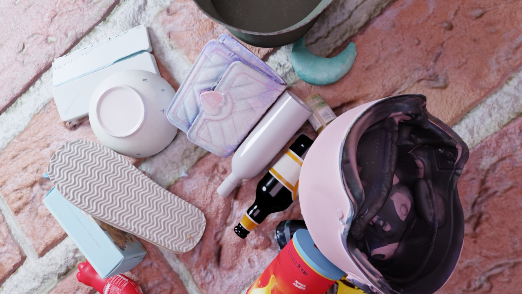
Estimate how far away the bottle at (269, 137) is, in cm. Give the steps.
Opposite edges: (300, 99), (220, 196)
Real size ≈ 19.4 cm
Apparent size = √((300 - 220)² + (196 - 99)²) = 126 px
Focal length ≈ 370 px
Depth = focal length × real size / apparent size = 370 × 19.4 / 126 = 57.0 cm
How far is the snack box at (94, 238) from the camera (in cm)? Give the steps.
Opposite edges: (53, 186), (122, 273)
Real size ≈ 18.2 cm
Apparent size = √((122 - 53)² + (273 - 186)²) = 111 px
Depth = focal length × real size / apparent size = 370 × 18.2 / 111 = 60.7 cm
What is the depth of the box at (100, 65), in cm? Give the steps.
Opposite edges: (52, 96), (153, 56)
Real size ≈ 19.6 cm
Apparent size = √((153 - 52)² + (96 - 56)²) = 109 px
Depth = focal length × real size / apparent size = 370 × 19.6 / 109 = 66.5 cm
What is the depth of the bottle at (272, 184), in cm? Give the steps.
Opposite edges: (313, 141), (234, 233)
Real size ≈ 18.5 cm
Apparent size = √((313 - 234)² + (233 - 141)²) = 121 px
Depth = focal length × real size / apparent size = 370 × 18.5 / 121 = 56.6 cm
